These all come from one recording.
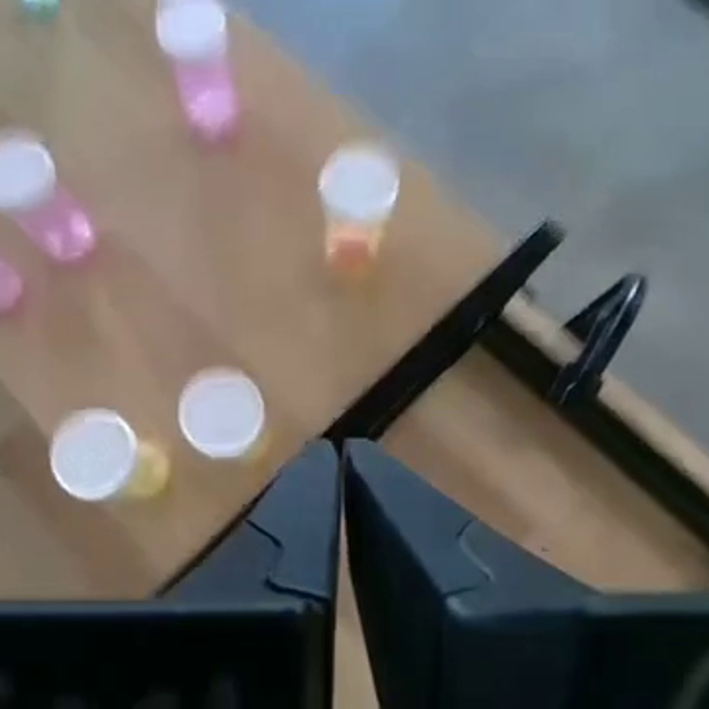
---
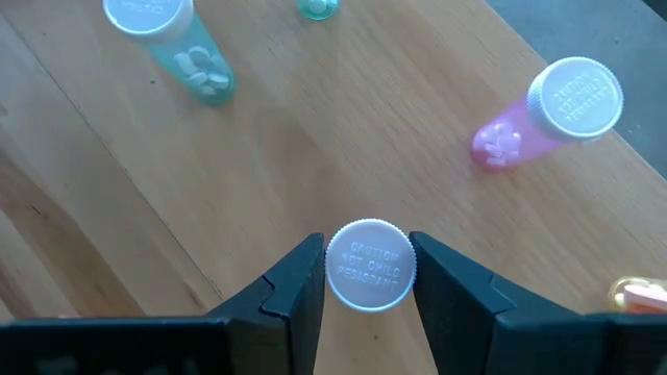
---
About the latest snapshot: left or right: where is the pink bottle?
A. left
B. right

B.

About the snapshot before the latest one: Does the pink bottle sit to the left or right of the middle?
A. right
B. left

B.

